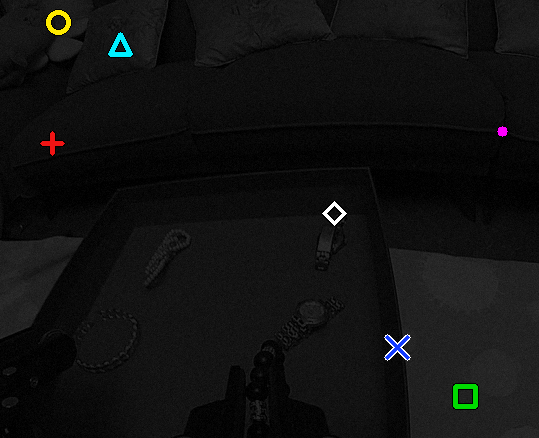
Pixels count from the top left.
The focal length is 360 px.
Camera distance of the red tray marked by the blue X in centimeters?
16.8cm
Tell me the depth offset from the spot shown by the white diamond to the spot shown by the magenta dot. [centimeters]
31.7cm
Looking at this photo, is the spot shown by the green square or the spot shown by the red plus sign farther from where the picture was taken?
the spot shown by the red plus sign
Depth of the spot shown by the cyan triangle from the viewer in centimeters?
108.4cm
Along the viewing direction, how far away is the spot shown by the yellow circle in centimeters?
124.4cm
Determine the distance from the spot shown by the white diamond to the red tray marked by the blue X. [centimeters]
17.5cm
